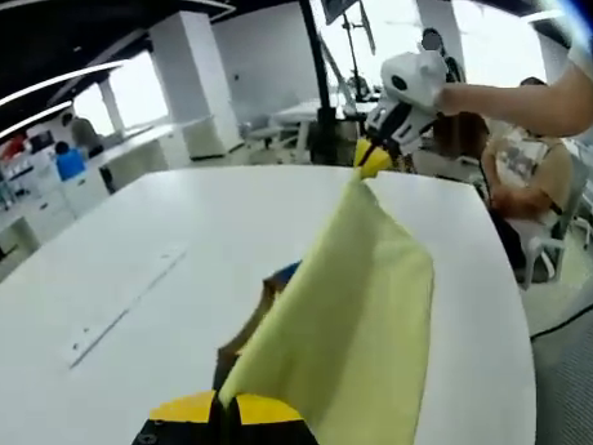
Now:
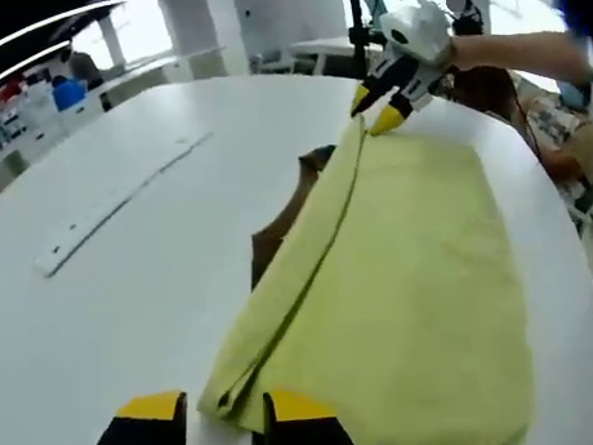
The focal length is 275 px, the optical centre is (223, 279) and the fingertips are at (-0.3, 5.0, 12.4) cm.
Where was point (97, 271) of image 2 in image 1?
[107, 370]
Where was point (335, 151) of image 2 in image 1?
[300, 265]
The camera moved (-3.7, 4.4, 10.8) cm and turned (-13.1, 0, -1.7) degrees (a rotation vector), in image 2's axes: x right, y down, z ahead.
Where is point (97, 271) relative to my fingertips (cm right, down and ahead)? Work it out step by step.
In image 1: (107, 370)
Lens distortion: too large to triangulate
Estimated depth ≈ 22.8 cm
Right of the camera ≈ -11.3 cm
Down from the camera ≈ -0.7 cm
From the fingertips = (right, down, depth) − fingertips = (-11.3, -0.7, 22.8) − (-0.3, 5.0, 12.4) = (-11.0, -5.7, 10.4) cm
Between the fingers? no
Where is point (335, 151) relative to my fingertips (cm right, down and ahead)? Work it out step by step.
In image 1: (300, 265)
Lens distortion: too large to triangulate
Estimated depth ≈ 25.2 cm
Right of the camera ≈ 12.0 cm
Down from the camera ≈ -13.7 cm
From the fingertips = (right, down, depth) − fingertips = (12.0, -13.7, 25.2) − (-0.3, 5.0, 12.4) = (12.3, -18.7, 12.8) cm
Between the fingers? no
